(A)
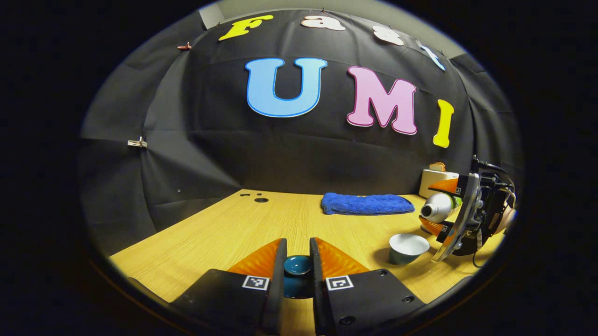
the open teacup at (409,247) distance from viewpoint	19.2 cm.
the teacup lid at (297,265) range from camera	10.3 cm.
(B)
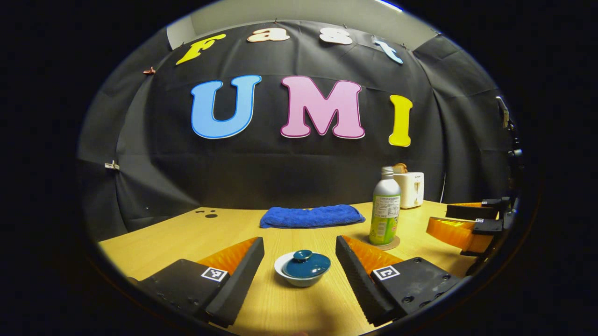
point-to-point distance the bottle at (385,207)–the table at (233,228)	45.5 cm.
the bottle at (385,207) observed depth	26.5 cm.
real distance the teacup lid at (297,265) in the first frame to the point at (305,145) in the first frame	55.6 cm.
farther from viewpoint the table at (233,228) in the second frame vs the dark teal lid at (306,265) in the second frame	The table.
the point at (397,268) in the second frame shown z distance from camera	6.1 cm.
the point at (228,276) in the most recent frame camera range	6.3 cm.
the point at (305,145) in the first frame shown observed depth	61.6 cm.
